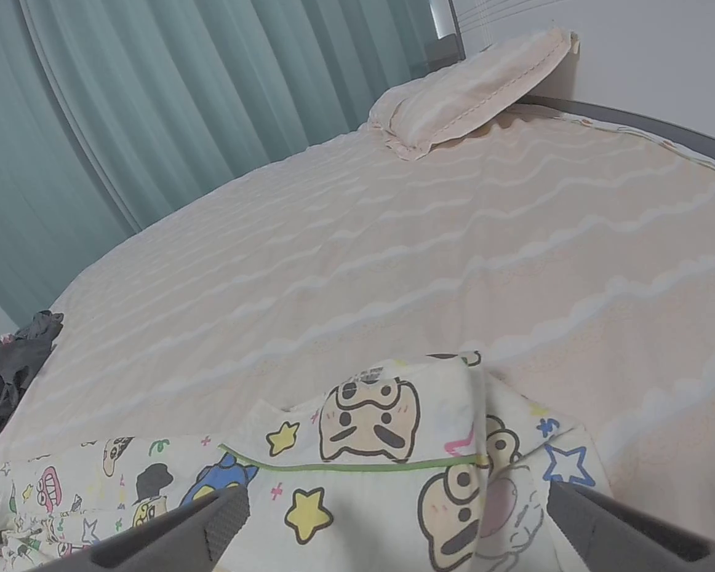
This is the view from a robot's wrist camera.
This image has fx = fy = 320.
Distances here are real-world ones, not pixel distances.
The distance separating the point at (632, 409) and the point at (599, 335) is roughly 50 millimetres.
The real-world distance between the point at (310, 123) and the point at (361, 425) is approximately 1554 millimetres.
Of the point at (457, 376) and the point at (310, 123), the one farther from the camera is the point at (310, 123).
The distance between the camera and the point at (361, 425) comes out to 123 millimetres.
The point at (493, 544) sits 94 millimetres from the camera.
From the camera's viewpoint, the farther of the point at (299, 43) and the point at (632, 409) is the point at (299, 43).
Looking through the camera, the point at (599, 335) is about 151 millimetres away.
